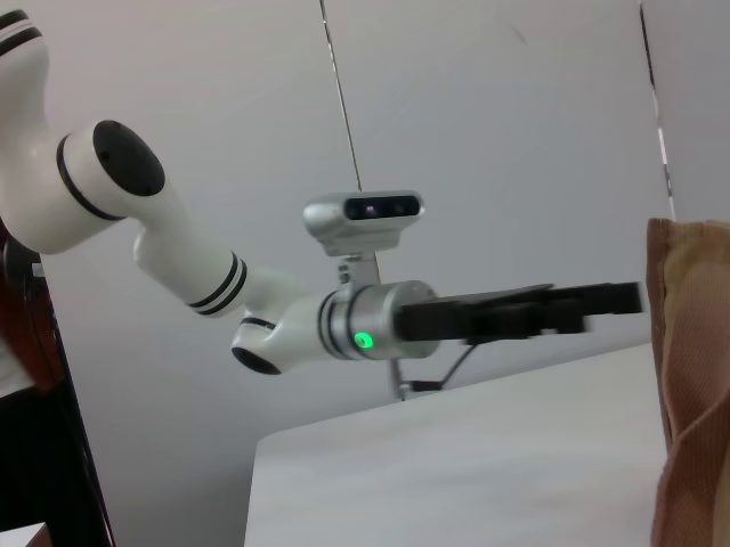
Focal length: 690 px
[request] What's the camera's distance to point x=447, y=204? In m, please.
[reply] Its depth is about 0.883 meters.
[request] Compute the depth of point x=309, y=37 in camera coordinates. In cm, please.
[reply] I'd estimate 84.7 centimeters.
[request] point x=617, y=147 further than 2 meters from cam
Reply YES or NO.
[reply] NO
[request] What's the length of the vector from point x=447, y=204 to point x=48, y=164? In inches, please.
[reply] 20.3 inches or so.
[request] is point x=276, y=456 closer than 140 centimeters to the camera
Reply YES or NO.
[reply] YES
